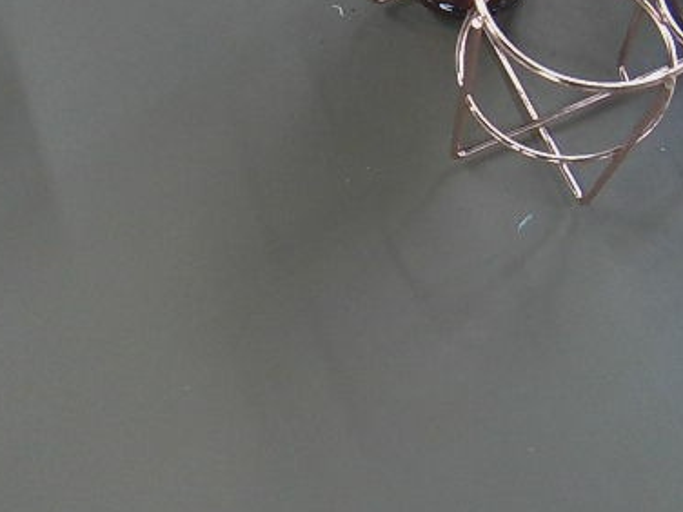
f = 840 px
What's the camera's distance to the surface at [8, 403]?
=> I'd say 36.5 cm.
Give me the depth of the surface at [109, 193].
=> It's 39.2 cm away.
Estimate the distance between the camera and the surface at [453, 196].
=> 38.5 cm or so.
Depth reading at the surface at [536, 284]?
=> 37.2 cm from the camera.
